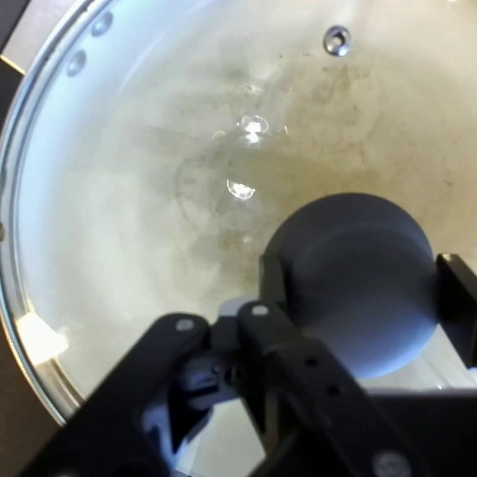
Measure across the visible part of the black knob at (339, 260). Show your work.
Physical span ≈ 6.1 cm
Opposite edges: (289, 218), (430, 336)
Span in pixels = √((430 - 289)² + (336 - 218)²) = 184 px
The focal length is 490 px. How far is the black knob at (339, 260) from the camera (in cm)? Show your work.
Depth = focal length × physical span / span in pixels = 490 × 6.1 / 184 = 16.2 cm
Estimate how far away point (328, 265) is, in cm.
15.2
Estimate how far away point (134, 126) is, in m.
0.239
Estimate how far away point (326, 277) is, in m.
0.152
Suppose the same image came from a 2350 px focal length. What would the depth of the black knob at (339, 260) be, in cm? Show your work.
Depth = focal length × physical span / span in pixels = 2350 × 6.1 / 184 = 77.9 cm
